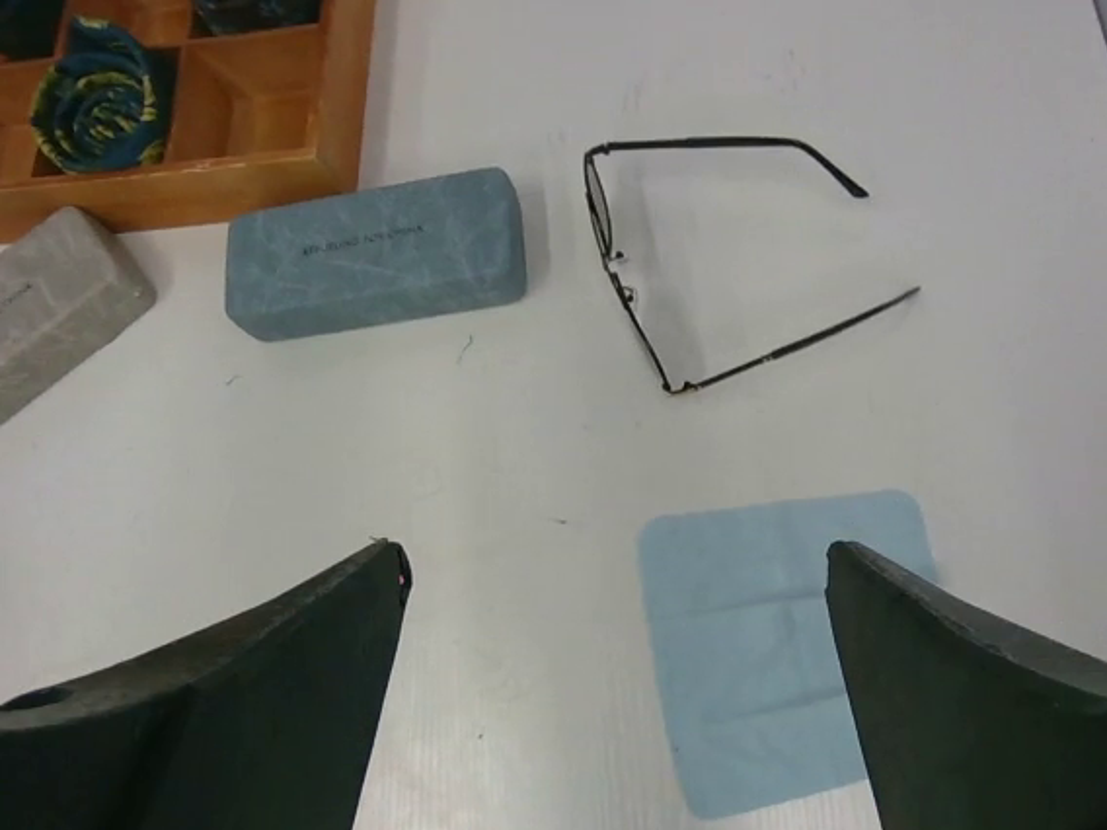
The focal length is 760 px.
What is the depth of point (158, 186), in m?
0.42
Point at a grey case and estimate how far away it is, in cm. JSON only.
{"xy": [75, 291], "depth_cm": 41.5}
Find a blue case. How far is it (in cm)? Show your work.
Position in the image: (431, 248)
Edges: (227, 283), (521, 231)
Apparent size = √((521 - 227)² + (283 - 231)²) = 299 px
Actual size ≈ 16.0 cm
Depth = focal length · actual size / apparent size = 760 · 16.0 / 299 = 40.7 cm
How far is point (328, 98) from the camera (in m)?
0.42
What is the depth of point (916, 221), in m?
0.40
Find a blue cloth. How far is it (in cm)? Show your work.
Position in the image: (733, 579)
Edges: (779, 502), (815, 792)
Apparent size = √((815 - 779)² + (792 - 502)²) = 292 px
Actual size ≈ 13.2 cm
Depth = focal length · actual size / apparent size = 760 · 13.2 / 292 = 34.4 cm
